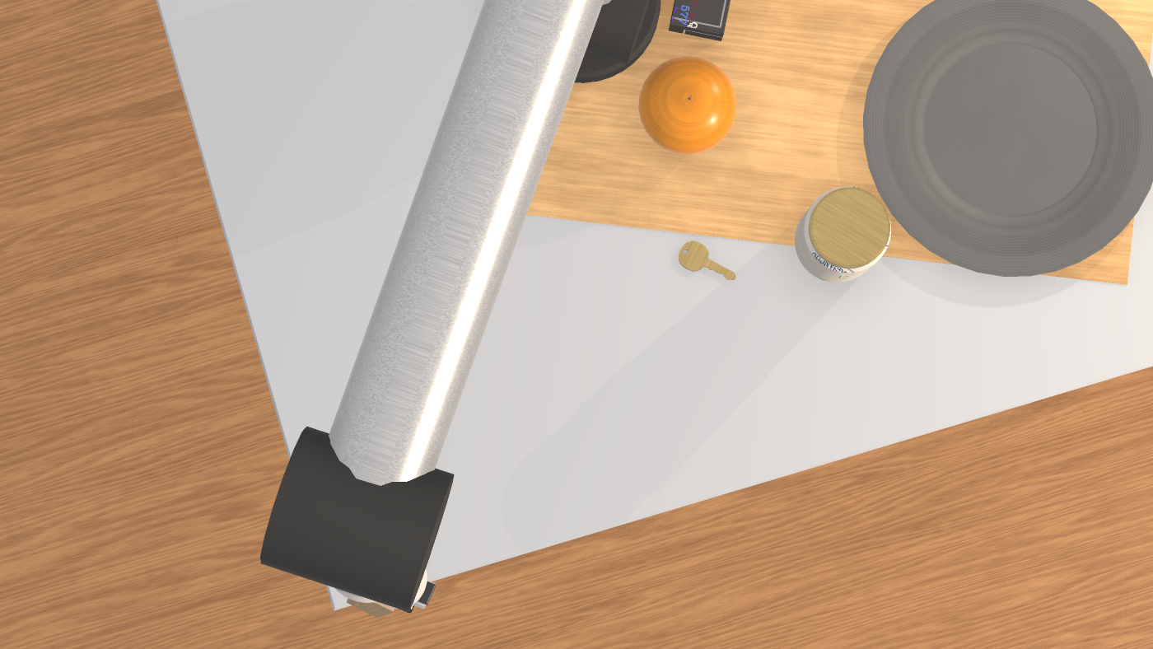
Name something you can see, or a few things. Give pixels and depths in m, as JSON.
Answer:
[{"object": "key", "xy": [701, 259], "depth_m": 2.427}]

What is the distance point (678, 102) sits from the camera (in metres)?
2.363

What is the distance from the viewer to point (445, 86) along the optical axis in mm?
2439

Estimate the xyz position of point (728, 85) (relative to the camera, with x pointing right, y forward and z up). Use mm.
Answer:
(126, 2383, 199)

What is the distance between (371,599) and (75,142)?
130.9 centimetres

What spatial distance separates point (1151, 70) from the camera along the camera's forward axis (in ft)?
8.029

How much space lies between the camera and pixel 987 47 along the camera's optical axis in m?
2.442

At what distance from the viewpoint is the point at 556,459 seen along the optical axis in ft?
7.929

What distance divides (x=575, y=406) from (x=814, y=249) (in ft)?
0.819

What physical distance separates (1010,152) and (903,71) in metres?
0.114

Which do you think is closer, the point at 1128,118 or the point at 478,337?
the point at 478,337

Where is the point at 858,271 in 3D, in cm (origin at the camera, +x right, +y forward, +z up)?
(22.9, 233.4, 4.3)

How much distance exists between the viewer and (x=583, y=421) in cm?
241.9

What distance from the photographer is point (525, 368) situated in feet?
7.946

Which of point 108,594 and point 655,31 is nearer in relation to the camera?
point 655,31

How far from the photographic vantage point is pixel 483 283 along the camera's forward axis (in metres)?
1.997

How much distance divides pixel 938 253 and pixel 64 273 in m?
1.170
